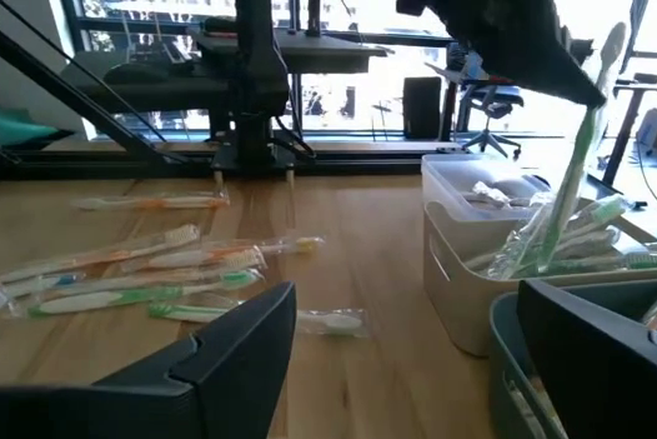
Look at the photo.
Query: left or right for the beige bin seen at (464, 293)
Result: right
Query: left or right for the grey bin seen at (627, 298)
Result: right
Query: left or right for the toothbrush seen at (95, 300)
Result: left
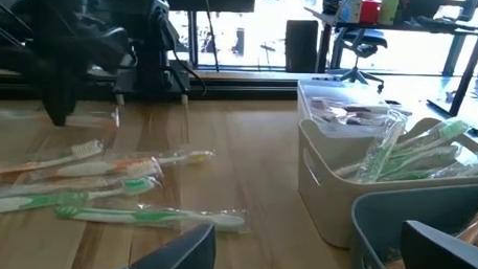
Query: left or right for the grey bin seen at (445, 207)
Result: right
Query: left or right for the toothbrush seen at (135, 186)
Result: left
Query: left or right for the beige bin seen at (328, 192)
Result: right
